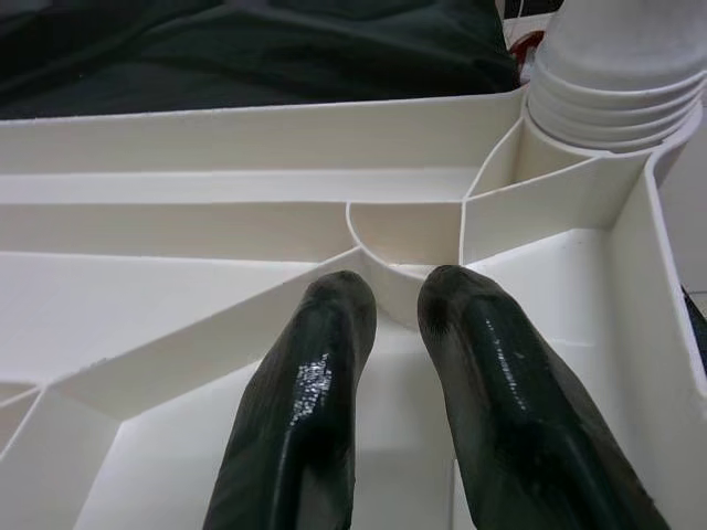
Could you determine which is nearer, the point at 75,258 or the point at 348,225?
the point at 348,225

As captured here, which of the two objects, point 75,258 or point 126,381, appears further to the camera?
point 75,258

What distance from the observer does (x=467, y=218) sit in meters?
0.130

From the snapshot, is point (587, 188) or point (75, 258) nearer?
point (587, 188)

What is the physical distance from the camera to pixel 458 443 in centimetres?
7.5

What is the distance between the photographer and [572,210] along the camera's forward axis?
13.4 centimetres

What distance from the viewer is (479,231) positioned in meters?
0.132

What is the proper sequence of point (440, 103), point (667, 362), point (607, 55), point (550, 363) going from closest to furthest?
point (550, 363) < point (667, 362) < point (607, 55) < point (440, 103)

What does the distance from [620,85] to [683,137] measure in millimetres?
23

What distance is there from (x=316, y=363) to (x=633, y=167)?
0.352ft

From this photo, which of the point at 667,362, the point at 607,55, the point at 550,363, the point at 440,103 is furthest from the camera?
the point at 440,103

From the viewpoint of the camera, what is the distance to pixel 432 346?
3.57 inches

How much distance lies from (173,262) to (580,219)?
5.93 inches

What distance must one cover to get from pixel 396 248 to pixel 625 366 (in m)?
0.069

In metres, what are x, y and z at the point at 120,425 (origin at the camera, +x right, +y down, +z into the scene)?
(-0.073, 0.049, 0.136)

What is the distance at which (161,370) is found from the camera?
128 mm

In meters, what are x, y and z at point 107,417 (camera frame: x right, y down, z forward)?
(-0.077, 0.046, 0.134)

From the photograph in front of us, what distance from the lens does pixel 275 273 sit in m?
0.161

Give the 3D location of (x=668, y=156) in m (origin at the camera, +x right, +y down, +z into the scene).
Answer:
(0.083, -0.030, 0.119)

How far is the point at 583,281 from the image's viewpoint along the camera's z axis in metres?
0.130

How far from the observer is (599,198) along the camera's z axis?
0.130 metres

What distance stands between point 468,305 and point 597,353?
66 millimetres
